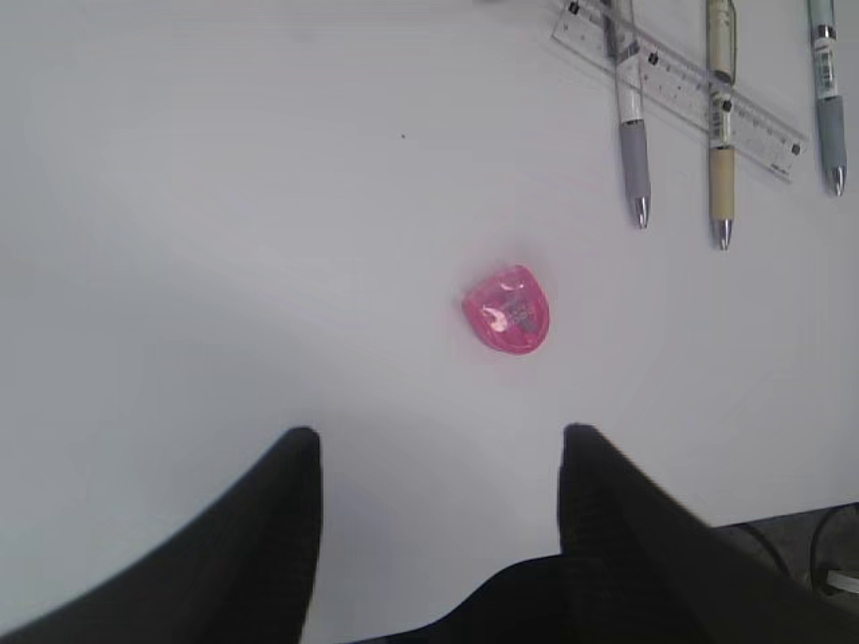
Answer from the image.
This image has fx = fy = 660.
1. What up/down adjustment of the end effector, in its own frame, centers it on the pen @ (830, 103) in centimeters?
Up 4.1 cm
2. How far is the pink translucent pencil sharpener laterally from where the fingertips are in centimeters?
Right 3.2 cm
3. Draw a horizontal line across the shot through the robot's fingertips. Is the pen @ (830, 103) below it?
No
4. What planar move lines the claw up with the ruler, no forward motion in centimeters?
Right 12.6 cm and up 5.3 cm
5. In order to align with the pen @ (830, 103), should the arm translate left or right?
Right
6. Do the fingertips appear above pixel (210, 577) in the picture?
Yes
